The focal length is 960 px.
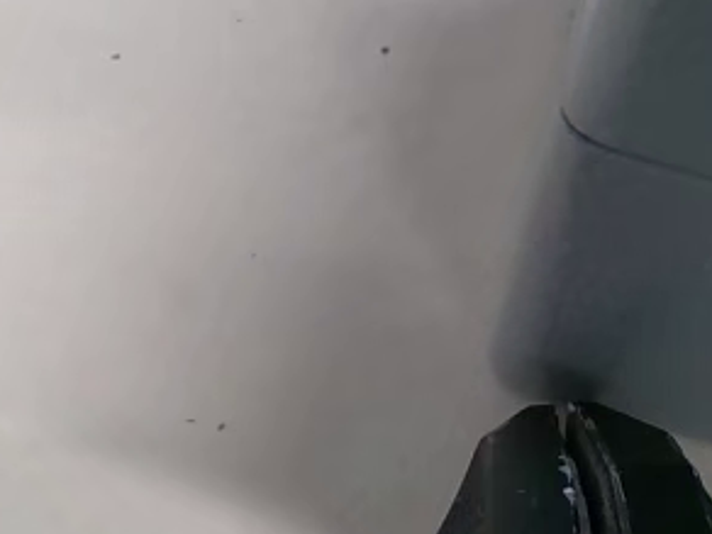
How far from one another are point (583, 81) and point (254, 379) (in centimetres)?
5.1

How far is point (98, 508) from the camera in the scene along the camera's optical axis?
3.61 inches

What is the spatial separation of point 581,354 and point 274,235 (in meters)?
0.039

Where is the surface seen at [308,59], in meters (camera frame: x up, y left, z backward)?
(0.025, 0.005, -0.122)

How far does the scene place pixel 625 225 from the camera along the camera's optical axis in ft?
0.221

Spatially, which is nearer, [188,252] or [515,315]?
[515,315]

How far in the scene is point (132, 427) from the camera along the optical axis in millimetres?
96

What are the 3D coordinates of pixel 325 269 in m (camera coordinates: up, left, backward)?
(0.000, 0.003, -0.106)

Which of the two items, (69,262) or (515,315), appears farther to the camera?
(69,262)

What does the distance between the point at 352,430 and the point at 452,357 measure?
0.013 m

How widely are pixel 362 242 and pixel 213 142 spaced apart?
0.021 metres

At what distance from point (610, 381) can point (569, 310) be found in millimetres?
13

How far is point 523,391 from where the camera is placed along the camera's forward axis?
97 mm

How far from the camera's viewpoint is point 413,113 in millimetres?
119

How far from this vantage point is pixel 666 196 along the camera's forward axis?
0.064 metres

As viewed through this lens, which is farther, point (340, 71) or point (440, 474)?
point (340, 71)

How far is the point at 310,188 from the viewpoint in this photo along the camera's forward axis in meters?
0.112

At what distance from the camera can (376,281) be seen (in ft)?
0.346

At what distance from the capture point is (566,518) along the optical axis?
71 millimetres

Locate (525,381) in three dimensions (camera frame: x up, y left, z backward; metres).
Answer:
(-0.012, -0.017, -0.095)
